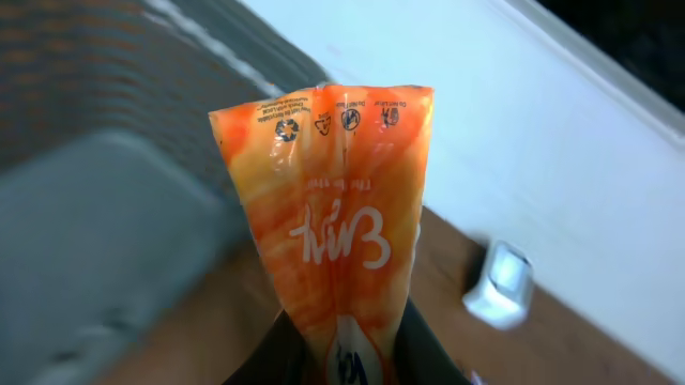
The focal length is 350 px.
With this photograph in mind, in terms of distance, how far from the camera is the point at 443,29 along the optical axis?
1.602 ft

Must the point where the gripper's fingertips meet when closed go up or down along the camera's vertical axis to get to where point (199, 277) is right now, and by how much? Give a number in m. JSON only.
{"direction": "down", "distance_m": 0.075}

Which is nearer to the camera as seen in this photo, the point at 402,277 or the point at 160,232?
the point at 402,277

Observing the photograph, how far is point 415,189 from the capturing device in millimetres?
71

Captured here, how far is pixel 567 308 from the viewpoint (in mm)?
732

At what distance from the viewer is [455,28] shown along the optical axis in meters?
0.483

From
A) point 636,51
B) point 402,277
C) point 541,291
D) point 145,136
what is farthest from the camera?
point 541,291

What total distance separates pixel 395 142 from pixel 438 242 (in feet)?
2.091

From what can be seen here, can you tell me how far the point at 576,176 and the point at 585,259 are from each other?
20.8 centimetres

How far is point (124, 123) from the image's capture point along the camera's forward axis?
45.7 centimetres

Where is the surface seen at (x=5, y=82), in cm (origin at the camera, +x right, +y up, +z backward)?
(-31.8, 10.4, -32.3)

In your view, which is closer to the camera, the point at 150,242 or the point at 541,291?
the point at 150,242

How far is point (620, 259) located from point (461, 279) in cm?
29.8

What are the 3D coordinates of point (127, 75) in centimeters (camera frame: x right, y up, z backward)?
(-25.2, 13.7, -40.0)

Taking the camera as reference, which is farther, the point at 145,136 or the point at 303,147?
the point at 145,136

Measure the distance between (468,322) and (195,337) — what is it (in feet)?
1.433

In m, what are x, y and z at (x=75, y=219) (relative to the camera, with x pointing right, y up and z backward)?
(-0.306, -0.030, -0.390)

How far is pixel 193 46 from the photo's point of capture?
13.62 inches

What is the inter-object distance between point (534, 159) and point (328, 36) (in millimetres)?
387

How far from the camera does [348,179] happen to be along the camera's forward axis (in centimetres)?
7.1

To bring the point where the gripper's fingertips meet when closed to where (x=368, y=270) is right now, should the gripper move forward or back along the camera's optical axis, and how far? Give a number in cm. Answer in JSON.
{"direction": "back", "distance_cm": 2.6}

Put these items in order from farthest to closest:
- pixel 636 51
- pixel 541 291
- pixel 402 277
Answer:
pixel 541 291 → pixel 636 51 → pixel 402 277

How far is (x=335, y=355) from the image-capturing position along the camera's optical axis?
0.071 m

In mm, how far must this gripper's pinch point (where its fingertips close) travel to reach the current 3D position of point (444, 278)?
579

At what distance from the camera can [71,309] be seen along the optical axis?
1.129ft

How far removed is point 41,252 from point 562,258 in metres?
0.819

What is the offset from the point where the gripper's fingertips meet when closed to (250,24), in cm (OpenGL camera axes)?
(-9.0, 19.8, -23.9)
